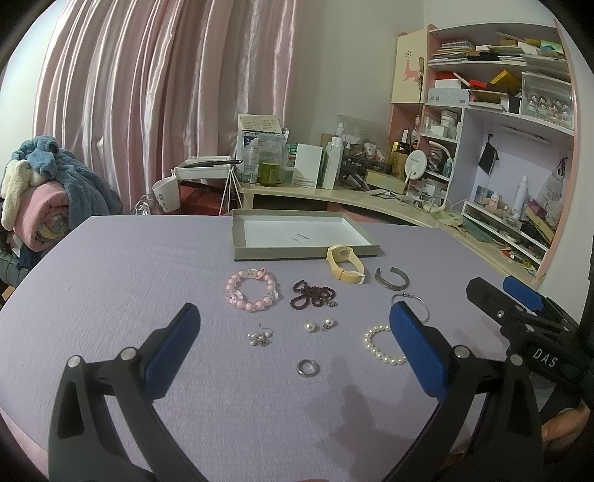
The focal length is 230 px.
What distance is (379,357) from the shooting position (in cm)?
23.9

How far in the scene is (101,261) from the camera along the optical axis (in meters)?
0.315

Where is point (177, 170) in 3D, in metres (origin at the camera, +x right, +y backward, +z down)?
(-0.421, -0.701, -0.255)

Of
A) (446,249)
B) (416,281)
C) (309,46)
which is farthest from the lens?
(309,46)

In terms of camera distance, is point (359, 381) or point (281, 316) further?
point (281, 316)

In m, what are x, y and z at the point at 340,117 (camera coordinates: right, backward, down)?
(0.258, -1.159, -0.722)

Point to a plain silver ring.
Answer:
(307, 367)

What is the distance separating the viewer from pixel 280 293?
0.333 m

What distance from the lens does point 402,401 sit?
0.183 meters

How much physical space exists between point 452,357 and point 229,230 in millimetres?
486

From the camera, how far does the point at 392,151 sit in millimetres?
1305

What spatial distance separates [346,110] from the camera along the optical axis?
1.165 meters

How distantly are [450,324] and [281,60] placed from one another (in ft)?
4.167

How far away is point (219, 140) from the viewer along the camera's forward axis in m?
1.046

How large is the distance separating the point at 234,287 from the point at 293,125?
1.087m

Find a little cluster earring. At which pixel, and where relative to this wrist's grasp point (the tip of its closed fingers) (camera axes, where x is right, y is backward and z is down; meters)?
(259, 337), offset (-0.043, -0.119, 0.078)

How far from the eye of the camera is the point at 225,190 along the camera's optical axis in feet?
2.548

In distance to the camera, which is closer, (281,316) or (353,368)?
(353,368)

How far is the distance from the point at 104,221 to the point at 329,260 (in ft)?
1.918
